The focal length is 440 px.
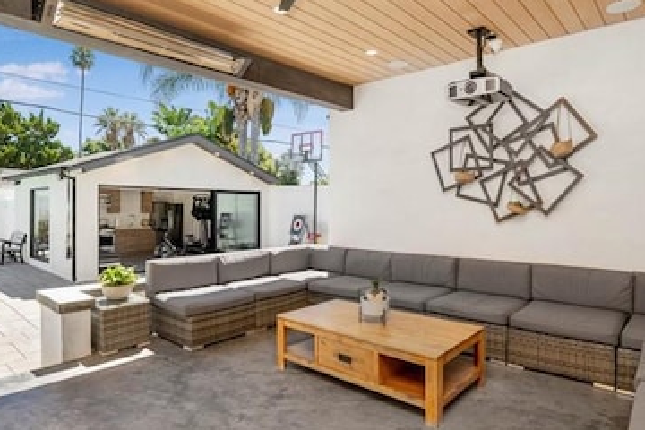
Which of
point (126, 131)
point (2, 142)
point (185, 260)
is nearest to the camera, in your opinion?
point (185, 260)

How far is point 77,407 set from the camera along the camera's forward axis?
303 cm

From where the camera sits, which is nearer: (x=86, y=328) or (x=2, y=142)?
(x=86, y=328)

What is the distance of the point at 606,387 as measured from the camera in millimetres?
3337

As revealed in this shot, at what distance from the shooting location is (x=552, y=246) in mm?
4371

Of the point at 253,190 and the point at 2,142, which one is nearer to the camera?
the point at 253,190

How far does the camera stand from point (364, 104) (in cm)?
584

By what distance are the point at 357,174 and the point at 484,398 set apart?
11.2 ft

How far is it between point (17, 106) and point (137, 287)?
1706 centimetres

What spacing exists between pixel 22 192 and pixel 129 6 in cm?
991

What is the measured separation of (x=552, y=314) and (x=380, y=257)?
2.11 meters

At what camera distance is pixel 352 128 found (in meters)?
5.98

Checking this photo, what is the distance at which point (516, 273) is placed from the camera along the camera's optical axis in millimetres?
4352

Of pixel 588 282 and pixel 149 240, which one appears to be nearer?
pixel 588 282

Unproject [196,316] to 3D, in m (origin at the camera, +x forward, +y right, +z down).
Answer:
(4.17, -1.21, 0.96)

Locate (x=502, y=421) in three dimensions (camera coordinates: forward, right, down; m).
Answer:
(2.87, 1.16, 1.33)

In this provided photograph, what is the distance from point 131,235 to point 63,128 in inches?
413

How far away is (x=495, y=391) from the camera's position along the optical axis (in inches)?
131

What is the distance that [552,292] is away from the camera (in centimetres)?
413

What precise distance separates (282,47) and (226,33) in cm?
62

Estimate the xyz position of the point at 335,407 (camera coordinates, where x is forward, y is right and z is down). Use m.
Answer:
(3.07, 0.09, 1.33)

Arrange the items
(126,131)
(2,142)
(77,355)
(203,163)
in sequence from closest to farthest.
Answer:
(77,355), (203,163), (2,142), (126,131)

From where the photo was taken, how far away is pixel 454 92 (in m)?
4.27
